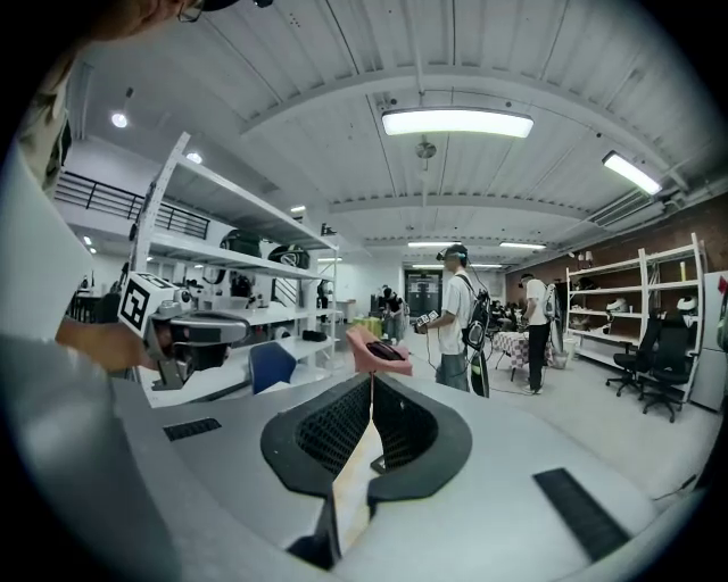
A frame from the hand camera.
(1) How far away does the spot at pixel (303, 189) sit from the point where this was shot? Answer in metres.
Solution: 2.26
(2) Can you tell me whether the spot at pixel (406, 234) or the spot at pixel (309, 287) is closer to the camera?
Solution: spot at pixel (309, 287)
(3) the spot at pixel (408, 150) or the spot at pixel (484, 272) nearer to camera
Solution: spot at pixel (408, 150)
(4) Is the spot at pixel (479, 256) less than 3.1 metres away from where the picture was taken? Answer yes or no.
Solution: no
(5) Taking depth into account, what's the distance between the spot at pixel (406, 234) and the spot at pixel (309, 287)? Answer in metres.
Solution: 3.09
